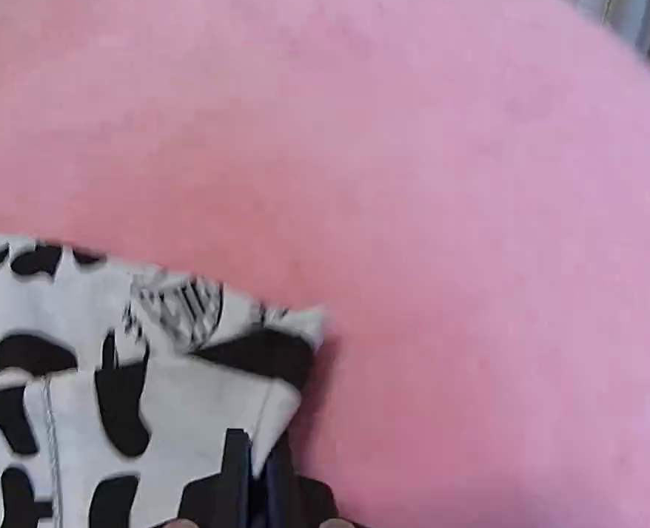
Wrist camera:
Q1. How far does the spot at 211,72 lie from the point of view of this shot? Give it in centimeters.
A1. 23

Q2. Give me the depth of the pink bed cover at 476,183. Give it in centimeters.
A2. 17

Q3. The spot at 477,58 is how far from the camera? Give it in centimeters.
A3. 21

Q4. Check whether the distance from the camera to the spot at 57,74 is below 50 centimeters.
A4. yes

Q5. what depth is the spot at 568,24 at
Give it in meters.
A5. 0.23

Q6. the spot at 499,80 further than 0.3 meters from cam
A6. no

